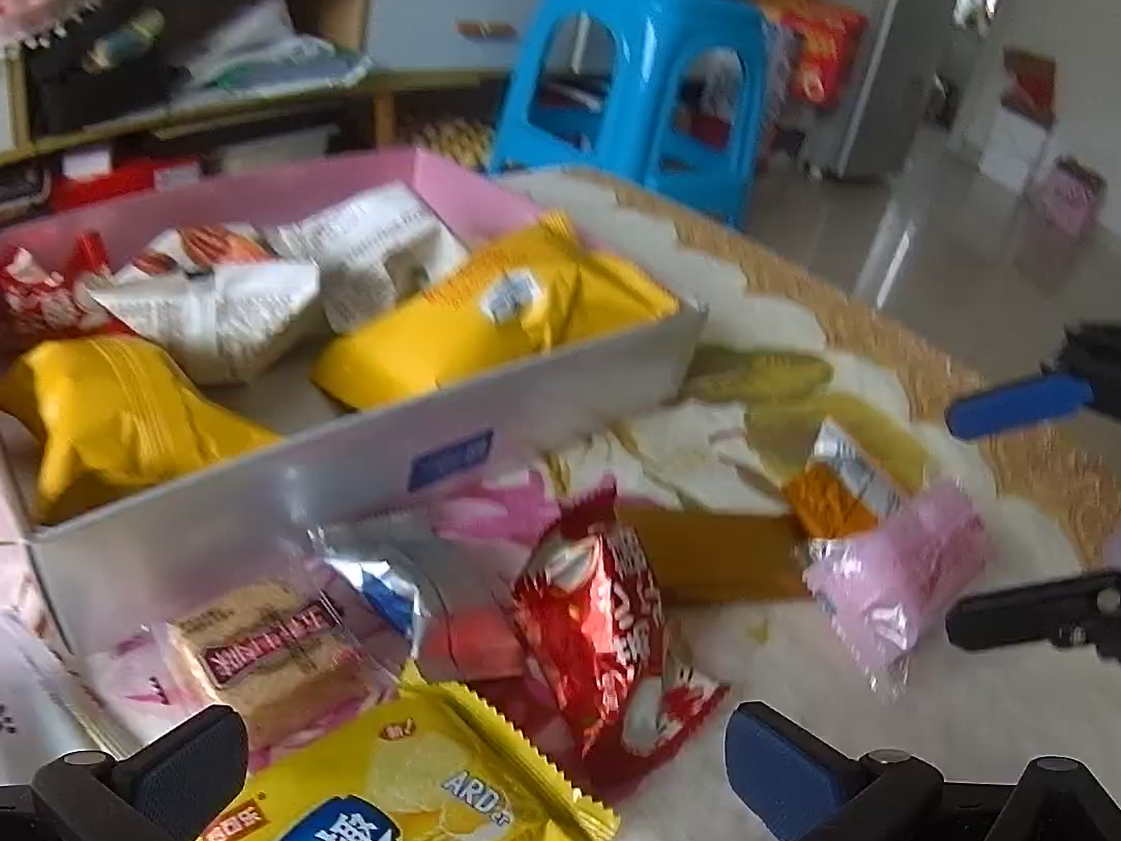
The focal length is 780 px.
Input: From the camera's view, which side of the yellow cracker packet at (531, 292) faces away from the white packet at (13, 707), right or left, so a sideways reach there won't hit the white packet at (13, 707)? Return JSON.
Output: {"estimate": "right"}
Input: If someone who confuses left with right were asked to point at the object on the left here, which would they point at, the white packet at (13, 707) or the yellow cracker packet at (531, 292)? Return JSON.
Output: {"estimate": "the yellow cracker packet"}
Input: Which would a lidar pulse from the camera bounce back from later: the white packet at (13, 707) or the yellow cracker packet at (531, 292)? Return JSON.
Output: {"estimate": "the yellow cracker packet"}
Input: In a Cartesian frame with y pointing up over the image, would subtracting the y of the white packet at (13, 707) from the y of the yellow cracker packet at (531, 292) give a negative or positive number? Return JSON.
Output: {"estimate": "positive"}
